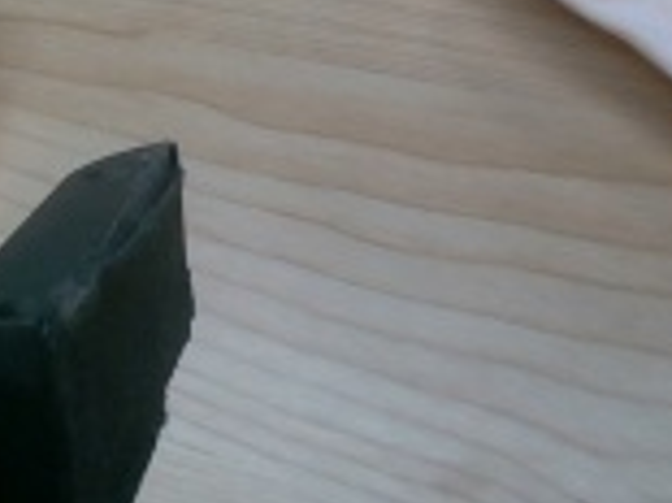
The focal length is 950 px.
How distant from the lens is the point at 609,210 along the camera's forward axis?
17.2 cm

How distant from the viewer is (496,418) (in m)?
0.156

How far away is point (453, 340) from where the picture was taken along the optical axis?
16.4 cm

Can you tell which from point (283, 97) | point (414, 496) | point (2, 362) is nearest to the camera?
point (2, 362)

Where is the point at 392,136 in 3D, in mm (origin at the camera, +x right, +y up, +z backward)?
(12, 24, -190)

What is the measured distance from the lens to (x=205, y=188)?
0.192m

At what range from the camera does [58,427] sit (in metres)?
0.071

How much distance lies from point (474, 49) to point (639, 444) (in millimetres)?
90

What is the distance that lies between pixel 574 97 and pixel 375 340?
6.5cm

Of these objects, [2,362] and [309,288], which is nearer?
[2,362]

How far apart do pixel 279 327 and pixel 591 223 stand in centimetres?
6.0

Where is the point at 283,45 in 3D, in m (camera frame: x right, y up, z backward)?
(-0.011, 0.046, -0.210)

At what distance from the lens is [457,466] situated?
153 mm

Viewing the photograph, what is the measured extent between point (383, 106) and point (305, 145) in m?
0.018

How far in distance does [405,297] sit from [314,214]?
0.085 feet

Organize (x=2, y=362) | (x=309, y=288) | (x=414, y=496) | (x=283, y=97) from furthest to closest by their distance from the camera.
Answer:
(x=283, y=97) > (x=309, y=288) > (x=414, y=496) > (x=2, y=362)

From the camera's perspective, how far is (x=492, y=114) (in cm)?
18.8

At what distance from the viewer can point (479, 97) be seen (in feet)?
0.627

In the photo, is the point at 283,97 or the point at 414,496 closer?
the point at 414,496

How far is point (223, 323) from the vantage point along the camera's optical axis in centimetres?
17.6

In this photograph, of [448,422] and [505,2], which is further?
[505,2]

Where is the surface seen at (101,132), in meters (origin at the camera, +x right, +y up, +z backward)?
(-0.050, 0.026, -0.206)
